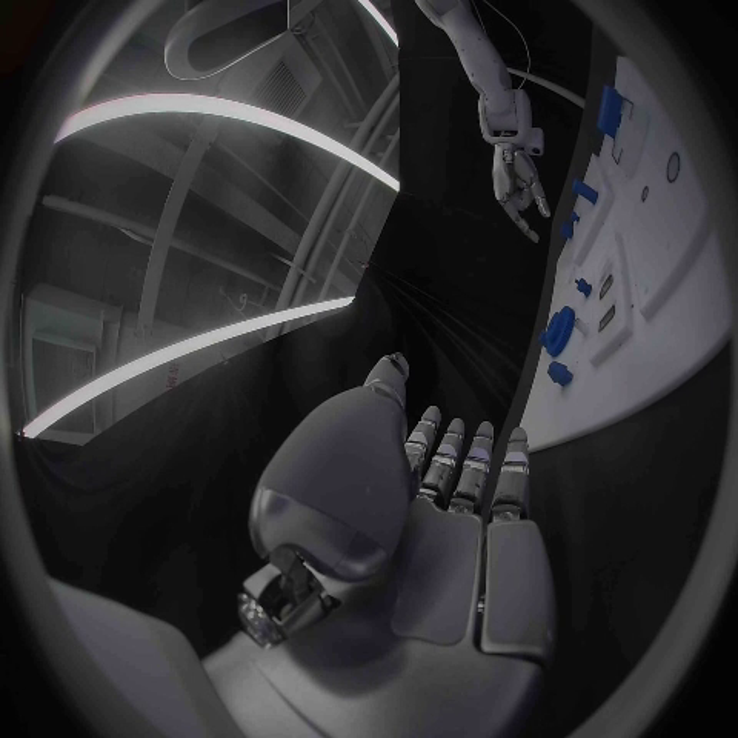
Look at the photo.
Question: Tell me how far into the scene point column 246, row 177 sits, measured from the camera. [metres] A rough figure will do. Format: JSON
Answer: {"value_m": 1.58}

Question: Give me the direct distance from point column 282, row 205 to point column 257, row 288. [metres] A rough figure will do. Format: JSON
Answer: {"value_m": 0.88}

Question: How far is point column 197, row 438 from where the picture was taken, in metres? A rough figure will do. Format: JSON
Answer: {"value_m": 0.60}

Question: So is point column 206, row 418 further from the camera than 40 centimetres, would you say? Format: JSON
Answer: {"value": true}

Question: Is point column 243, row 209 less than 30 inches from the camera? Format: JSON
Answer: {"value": false}

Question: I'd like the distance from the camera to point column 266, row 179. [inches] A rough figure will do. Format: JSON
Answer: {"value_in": 70}

